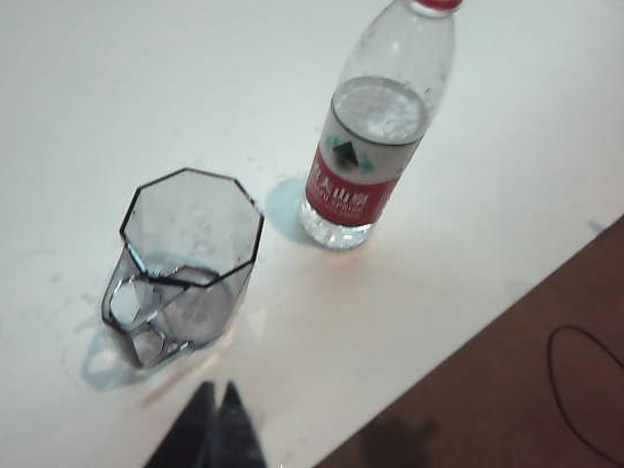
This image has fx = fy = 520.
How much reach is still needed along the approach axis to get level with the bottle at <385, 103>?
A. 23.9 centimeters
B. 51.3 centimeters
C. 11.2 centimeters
A

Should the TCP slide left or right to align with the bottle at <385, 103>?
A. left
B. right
B

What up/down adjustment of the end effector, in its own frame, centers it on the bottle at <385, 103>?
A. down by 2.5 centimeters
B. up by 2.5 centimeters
A

